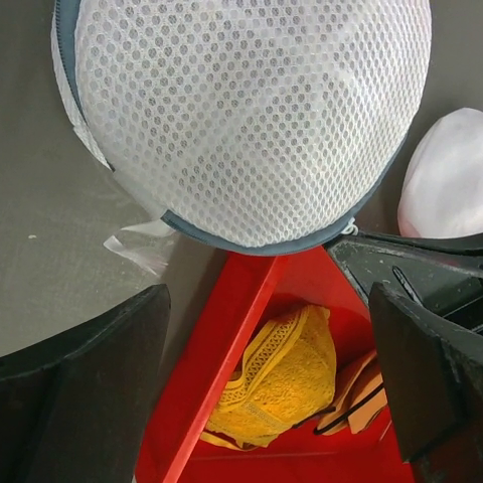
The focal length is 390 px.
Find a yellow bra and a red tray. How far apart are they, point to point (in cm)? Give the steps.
Yellow bra: pixel (285, 381), depth ≈ 35.0 cm
Red tray: pixel (258, 287), depth ≈ 27.6 cm
Difference across the image ≈ 9.6 cm
Depth difference = 35.0 − 27.6 = 7.4 cm
Total distance = √(difference across the image² + depth difference²) = √(9.6² + 7.4²) = 12.1 cm
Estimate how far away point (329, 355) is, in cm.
37.6
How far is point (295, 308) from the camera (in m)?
0.394
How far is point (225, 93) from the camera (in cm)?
14.6
